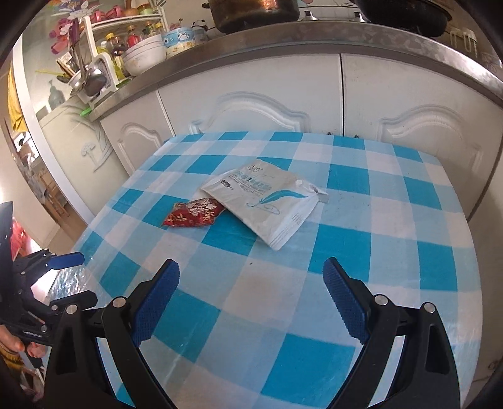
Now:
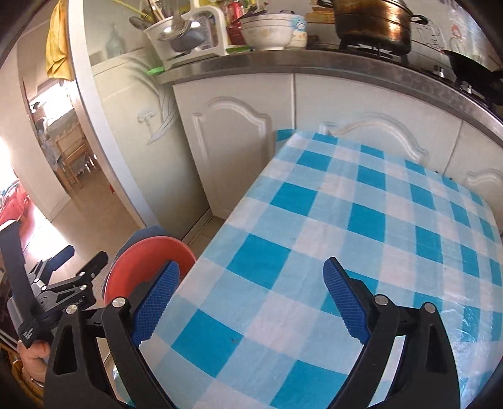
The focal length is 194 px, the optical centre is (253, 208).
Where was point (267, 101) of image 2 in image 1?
[151, 118]
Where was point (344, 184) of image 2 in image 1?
[169, 178]
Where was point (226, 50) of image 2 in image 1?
[116, 86]
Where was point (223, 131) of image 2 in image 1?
[137, 151]
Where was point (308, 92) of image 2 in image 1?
[171, 100]
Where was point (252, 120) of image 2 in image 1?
[149, 137]
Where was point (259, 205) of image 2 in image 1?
[106, 210]
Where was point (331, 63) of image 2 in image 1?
[170, 69]
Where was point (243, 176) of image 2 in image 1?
hidden
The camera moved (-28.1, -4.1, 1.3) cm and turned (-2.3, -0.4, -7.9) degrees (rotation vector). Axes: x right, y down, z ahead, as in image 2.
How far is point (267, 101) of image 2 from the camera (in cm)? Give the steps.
In image 1: (151, 118)
Lens distortion: too large to triangulate
Depth ≈ 42.6 cm
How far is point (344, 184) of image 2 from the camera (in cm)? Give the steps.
In image 1: (169, 178)
Lens distortion: too large to triangulate
Depth ≈ 29.2 cm
